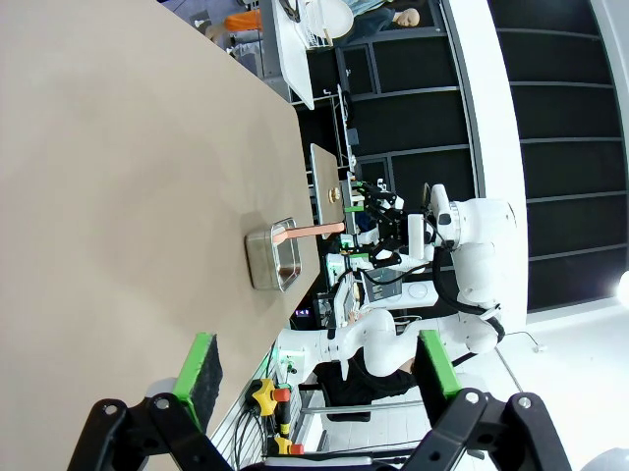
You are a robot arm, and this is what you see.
Depth estimate for the pan @ 260,259, please.
A) 3.1 ft
B) 2.0 ft
-> B
Report the depth value at the point at 589,211.
A) 21.2 ft
B) 40.5 ft
C) 11.1 ft
D) 5.8 ft
-> C
What's the straight distance from the point at 69,271 over to the pan @ 260,259?
A) 1.3 ft
B) 4.7 ft
C) 2.5 ft
-> A
